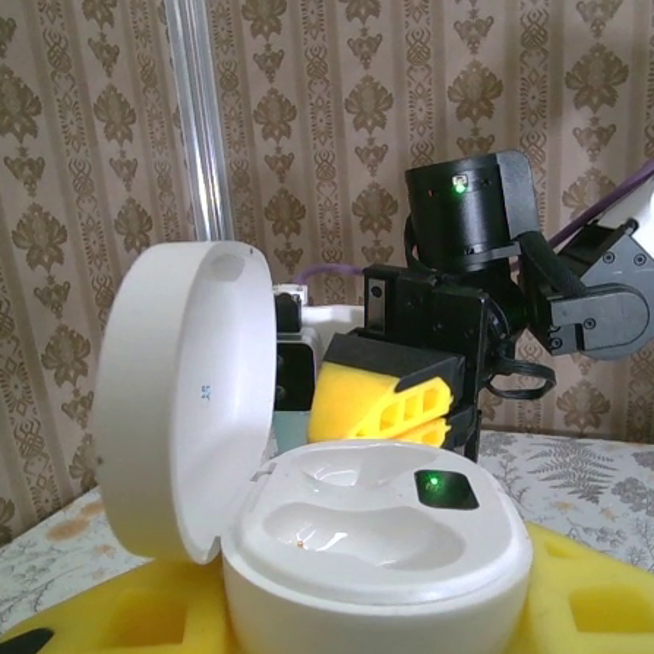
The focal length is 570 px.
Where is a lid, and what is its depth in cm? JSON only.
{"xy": [174, 413], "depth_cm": 5.3}
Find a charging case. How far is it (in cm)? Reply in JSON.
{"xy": [372, 588], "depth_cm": 5.6}
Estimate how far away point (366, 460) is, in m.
0.090
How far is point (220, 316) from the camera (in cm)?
8.2
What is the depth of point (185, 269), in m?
0.061
